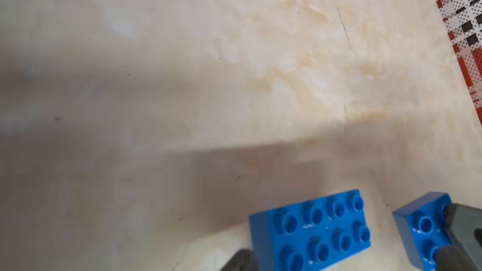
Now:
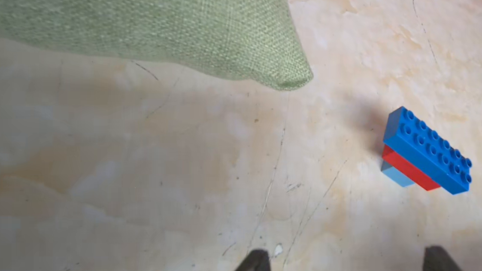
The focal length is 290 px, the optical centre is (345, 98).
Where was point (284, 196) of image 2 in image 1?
out of view
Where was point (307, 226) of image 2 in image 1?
out of view
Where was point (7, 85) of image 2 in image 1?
out of view
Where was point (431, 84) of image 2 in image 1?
[340, 73]
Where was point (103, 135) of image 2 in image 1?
out of view
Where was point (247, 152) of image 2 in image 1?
out of view
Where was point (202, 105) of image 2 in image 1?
out of view
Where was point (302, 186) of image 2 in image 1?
out of view
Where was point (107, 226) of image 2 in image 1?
out of view
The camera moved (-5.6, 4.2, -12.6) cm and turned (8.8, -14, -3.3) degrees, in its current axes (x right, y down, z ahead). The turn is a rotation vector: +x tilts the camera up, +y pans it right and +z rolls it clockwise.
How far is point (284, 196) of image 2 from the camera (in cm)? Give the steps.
Same point in image 1: out of view, so can't triangulate
Estimated depth ≈ 23.1 cm
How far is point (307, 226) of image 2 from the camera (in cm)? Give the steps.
Same point in image 1: out of view, so can't triangulate
Estimated depth ≈ 23.2 cm
